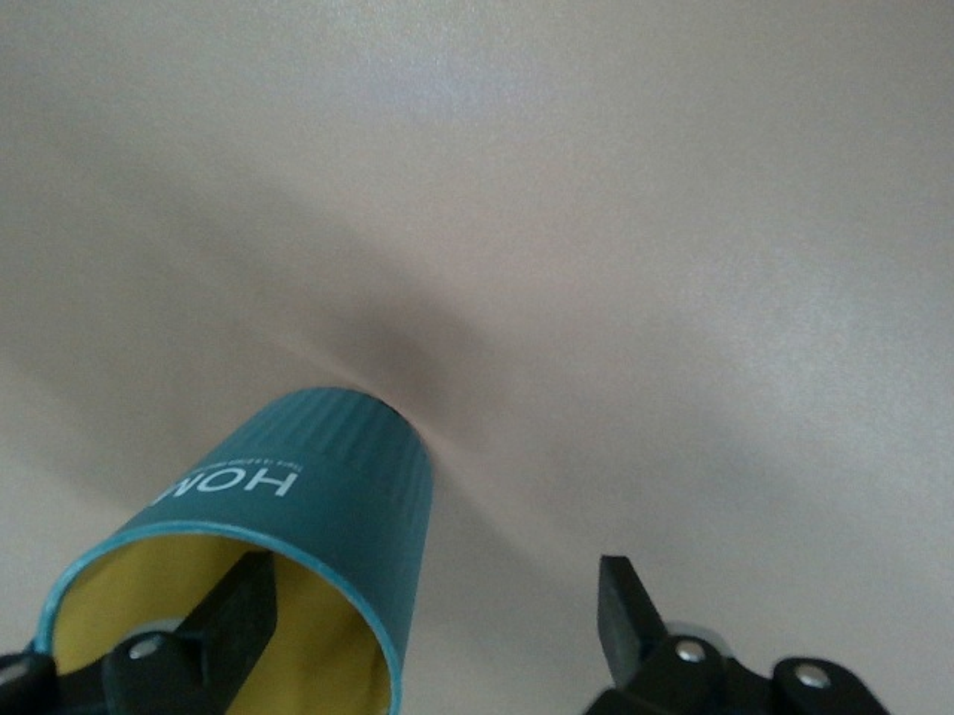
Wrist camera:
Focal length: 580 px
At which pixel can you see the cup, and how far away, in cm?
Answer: (306, 484), 14 centimetres
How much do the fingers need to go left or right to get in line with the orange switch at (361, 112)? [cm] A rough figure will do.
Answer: can't see any orange switch
